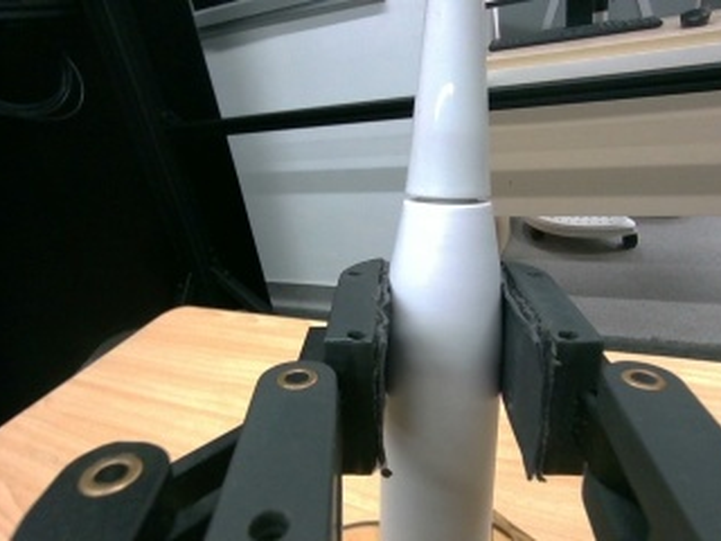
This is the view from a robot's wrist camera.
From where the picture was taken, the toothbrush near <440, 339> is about 4 in away.
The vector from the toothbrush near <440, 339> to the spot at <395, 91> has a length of 51 in.
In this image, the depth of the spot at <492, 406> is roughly 4 in.
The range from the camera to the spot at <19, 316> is 48 in.
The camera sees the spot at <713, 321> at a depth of 46 in.
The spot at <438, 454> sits 4 in from the camera.
